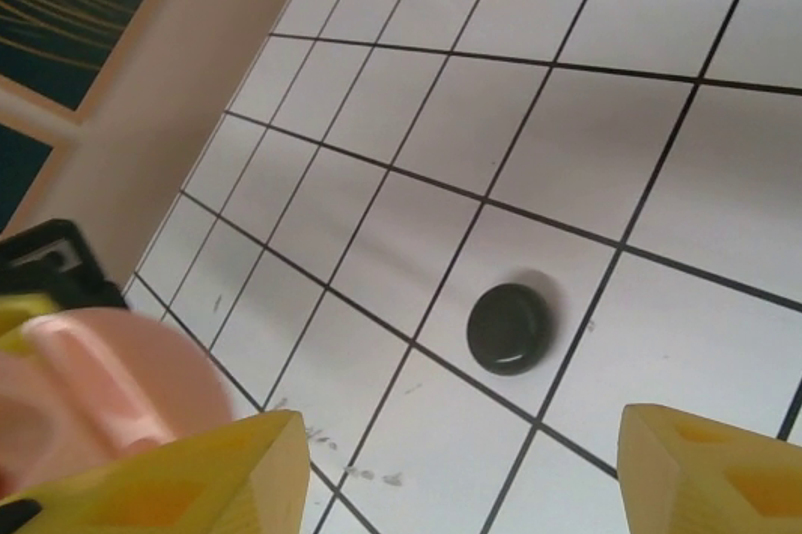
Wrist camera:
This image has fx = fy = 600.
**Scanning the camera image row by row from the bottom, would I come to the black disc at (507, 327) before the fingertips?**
No

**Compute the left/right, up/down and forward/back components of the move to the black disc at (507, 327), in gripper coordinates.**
28 mm to the right, 117 mm down, 186 mm forward

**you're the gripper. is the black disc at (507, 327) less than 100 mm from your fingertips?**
No

